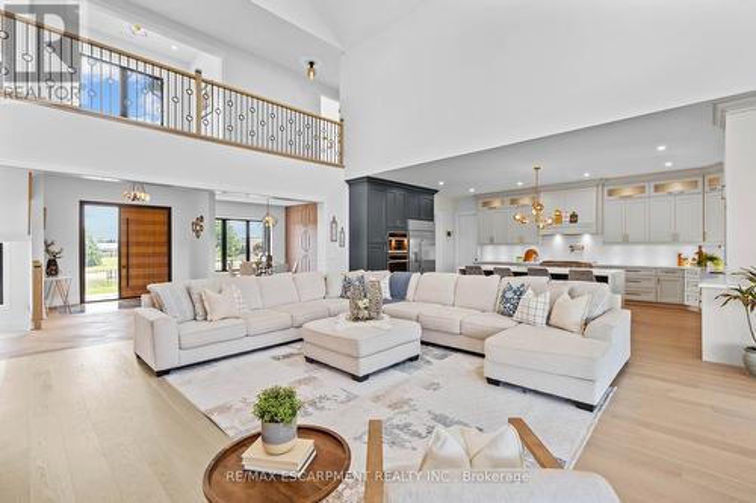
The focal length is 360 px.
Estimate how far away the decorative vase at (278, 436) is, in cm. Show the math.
Edge pixels: (261, 438), (297, 438)
True span ≈ 14.2 cm
Span in the image = 297 - 261 = 36 px
Depth = focal length · true span / span in the image = 360 · 14.2 / 36 = 142.0 cm
